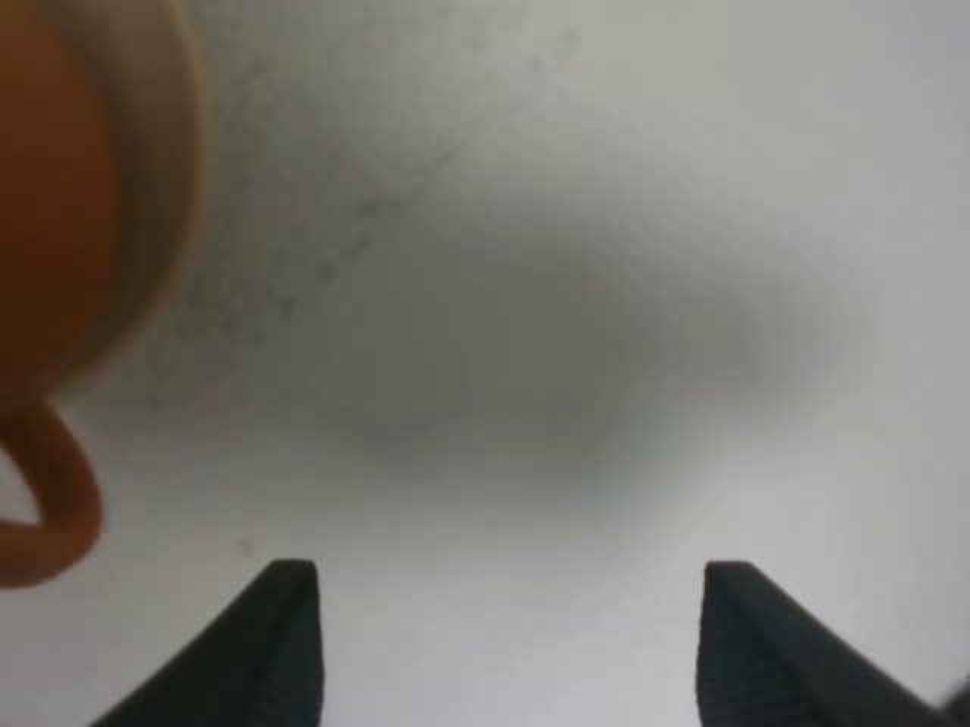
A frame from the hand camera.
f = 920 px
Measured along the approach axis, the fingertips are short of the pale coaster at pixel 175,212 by eight centimetres.
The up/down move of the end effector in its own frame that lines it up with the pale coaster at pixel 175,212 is three centimetres up.
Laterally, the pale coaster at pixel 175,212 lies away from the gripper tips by seven centimetres to the left.
